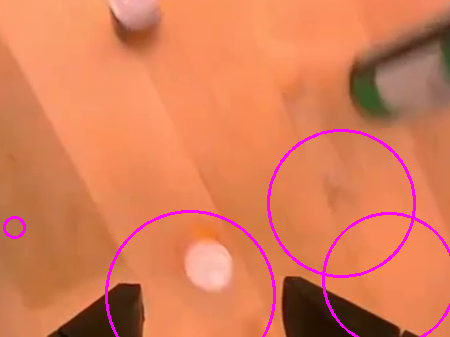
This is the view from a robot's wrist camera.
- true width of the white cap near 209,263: 0.02m.
